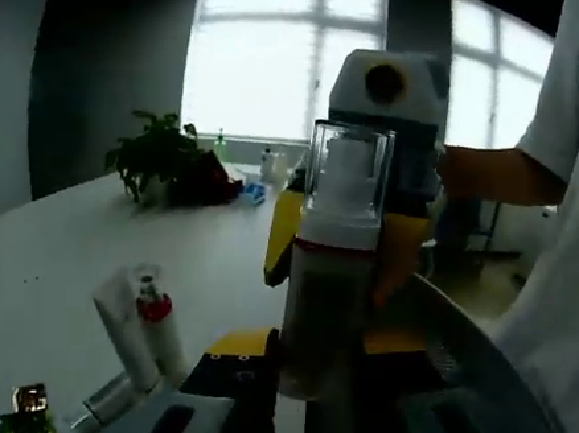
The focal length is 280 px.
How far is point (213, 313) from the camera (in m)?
0.45
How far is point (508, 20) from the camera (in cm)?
192.1
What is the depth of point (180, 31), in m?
2.09
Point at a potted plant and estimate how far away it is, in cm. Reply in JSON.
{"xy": [150, 160], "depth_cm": 86.6}
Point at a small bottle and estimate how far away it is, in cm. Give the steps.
Location: (335, 243)
Opposite edges: (293, 257), (372, 269)
Apparent size = √((372 - 293)² + (269 - 257)²) = 80 px
Actual size ≈ 2.7 cm
Depth = focal length × actual size / apparent size = 280 × 2.7 / 80 = 9.4 cm
